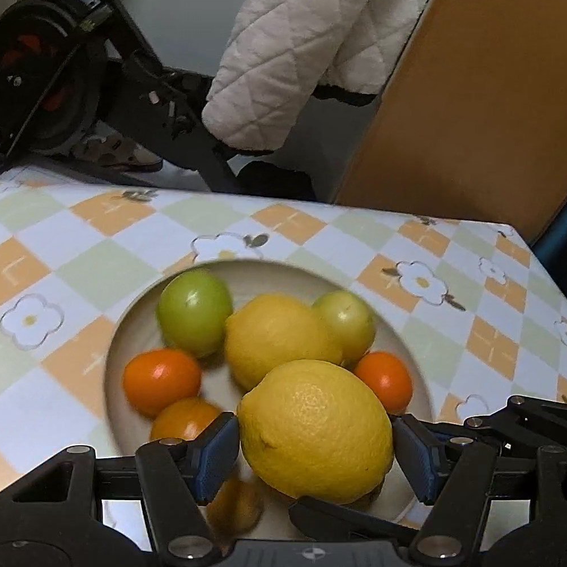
Is the big lemon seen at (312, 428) too big across to fit between gripper fingers set to 0.04 m? (yes/no) -> yes
Pretend the robot grabs the fruit bowl seen at (136, 333) and brings it to the quilted white garment seen at (331, 11). Does the gripper carry it left or right in the frame? -> right
Which horizontal direction in the frame leads the big lemon to the fruit bowl seen at (136, 333)? -> left
which direction in depth does the quilted white garment seen at (331, 11) travel to get to the big lemon: farther from the camera or closer to it? -> closer
Which way does the quilted white garment seen at (331, 11) have to go in the picture to reach the fruit bowl seen at (136, 333)? Up or down? -> down
Using the quilted white garment seen at (331, 11) as the baseline, is the fruit bowl seen at (136, 333) closer to the camera or farther from it? -> closer
Which way does the big lemon have to go in the picture to reach the quilted white garment seen at (331, 11)? Up or down? -> up
